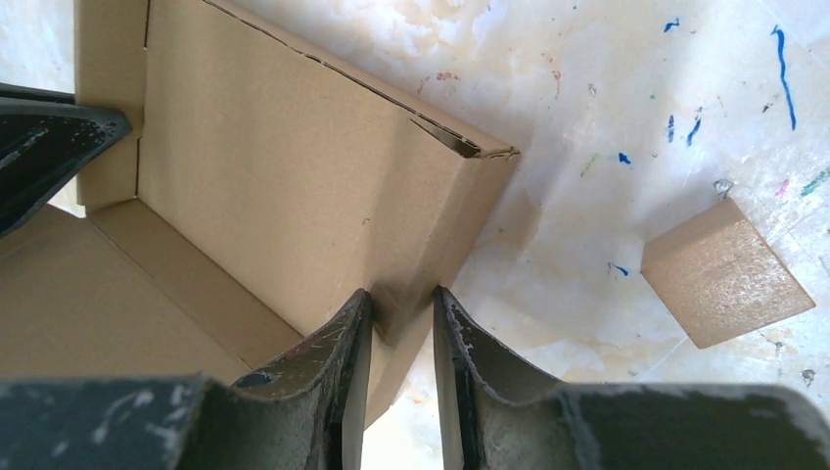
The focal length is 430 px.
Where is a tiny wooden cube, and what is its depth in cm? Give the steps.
Position in the image: (727, 288)
Edge pixels: (679, 225), (757, 327)
Size in pixels = sqrt((757 - 679)^2 + (327 - 225)^2) = 128 px
Real size: about 3.0 cm
Depth = focal length * real size / size in pixels = 430 * 3.0 / 128 = 10.1 cm
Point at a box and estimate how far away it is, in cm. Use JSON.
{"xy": [292, 188], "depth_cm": 18.2}
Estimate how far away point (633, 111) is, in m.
0.118
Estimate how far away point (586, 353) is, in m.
0.143
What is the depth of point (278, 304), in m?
0.207
